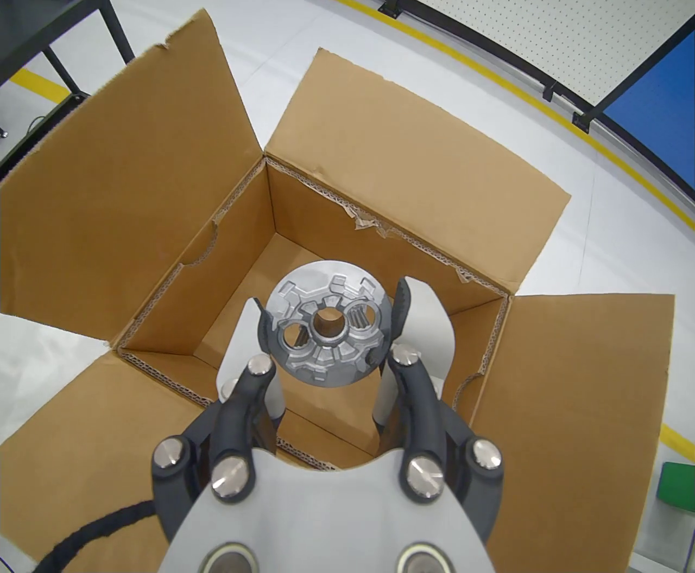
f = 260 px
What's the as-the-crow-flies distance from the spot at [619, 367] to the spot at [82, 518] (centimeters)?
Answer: 36.8 cm
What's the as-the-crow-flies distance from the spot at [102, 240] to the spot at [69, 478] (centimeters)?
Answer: 15.7 cm
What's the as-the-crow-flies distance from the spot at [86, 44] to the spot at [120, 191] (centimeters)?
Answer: 199.4 cm
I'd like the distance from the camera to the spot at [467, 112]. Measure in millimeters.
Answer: 1473 mm
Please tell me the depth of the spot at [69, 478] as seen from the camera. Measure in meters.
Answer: 0.157 m
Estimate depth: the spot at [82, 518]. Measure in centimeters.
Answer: 14.8 cm
